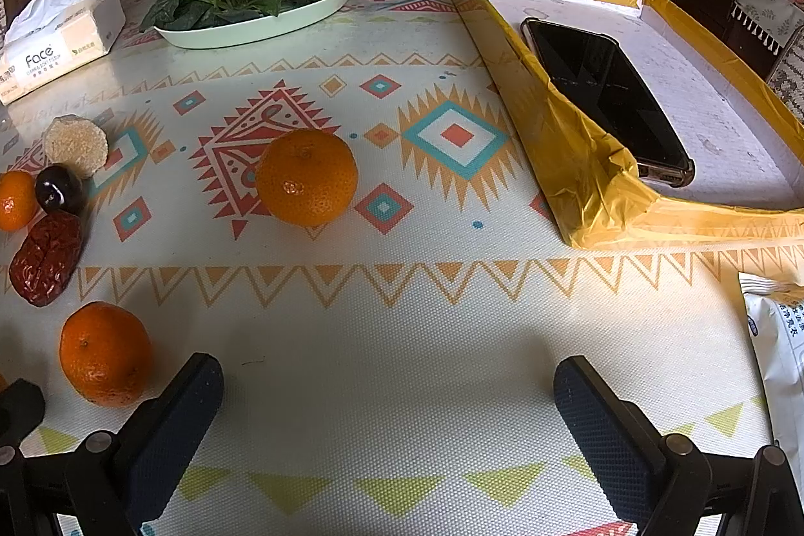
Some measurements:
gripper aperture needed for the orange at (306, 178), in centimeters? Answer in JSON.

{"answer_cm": 3.5}

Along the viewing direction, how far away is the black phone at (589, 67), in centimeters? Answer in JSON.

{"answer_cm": 20.6}

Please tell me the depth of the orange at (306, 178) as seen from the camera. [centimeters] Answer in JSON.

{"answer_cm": 12.8}

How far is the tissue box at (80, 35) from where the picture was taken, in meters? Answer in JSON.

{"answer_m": 0.236}

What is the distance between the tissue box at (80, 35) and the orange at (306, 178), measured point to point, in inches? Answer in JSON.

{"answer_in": 12.5}

